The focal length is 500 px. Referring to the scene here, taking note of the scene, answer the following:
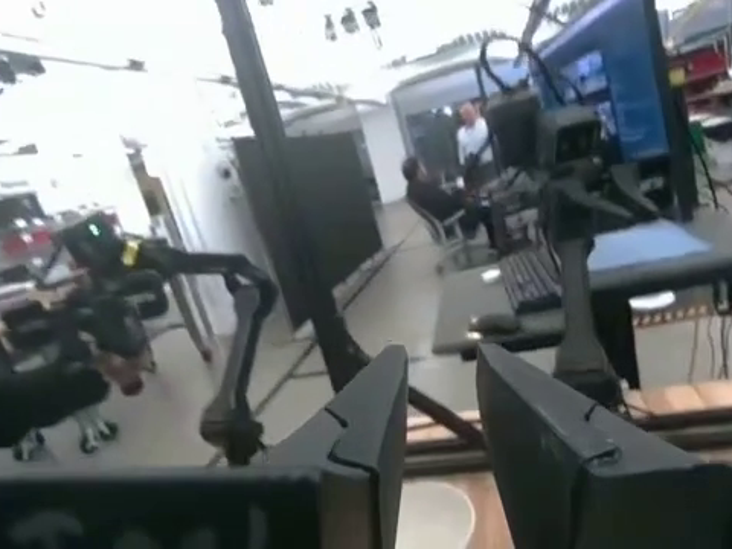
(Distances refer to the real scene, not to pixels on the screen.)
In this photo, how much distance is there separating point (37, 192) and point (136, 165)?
809 mm

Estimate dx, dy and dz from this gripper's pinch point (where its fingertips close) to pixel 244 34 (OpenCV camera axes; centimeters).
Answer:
(-18.6, -35.7, 59.8)

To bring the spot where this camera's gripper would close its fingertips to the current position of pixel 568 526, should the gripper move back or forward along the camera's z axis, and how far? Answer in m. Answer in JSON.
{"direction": "back", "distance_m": 0.045}

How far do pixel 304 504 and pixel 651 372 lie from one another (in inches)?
106.57

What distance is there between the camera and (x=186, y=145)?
4201 millimetres

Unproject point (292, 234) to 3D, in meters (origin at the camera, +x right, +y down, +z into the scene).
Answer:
(-0.108, -0.059, 0.738)

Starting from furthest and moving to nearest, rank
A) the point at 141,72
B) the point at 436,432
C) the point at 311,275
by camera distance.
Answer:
the point at 141,72, the point at 436,432, the point at 311,275

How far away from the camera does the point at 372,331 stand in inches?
153.18

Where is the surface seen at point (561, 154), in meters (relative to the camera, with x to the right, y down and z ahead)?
(0.191, -0.116, 0.471)

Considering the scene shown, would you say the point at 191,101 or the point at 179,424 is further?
the point at 191,101

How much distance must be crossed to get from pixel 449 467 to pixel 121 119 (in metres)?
4.21

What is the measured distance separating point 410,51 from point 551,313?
14.392 feet

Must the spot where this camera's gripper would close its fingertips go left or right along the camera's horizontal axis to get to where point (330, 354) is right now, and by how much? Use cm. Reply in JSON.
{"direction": "left", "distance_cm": 7.1}

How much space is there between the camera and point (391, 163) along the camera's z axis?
5.14 m

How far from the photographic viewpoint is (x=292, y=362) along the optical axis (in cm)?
377.6

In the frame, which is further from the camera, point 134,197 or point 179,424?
point 134,197

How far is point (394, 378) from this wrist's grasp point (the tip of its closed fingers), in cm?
2.5

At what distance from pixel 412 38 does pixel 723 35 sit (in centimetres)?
349.4

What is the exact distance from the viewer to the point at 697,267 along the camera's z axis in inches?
37.46

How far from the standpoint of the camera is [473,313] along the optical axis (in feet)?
3.99

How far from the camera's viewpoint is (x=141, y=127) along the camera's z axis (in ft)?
13.45

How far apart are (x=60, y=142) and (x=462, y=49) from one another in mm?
3671

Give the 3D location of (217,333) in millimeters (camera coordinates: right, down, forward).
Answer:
(-1334, 531, 4552)

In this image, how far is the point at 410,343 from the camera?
3.46 metres

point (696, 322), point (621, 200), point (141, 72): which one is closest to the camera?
point (621, 200)

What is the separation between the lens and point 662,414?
747mm

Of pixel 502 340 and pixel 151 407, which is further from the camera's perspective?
pixel 151 407
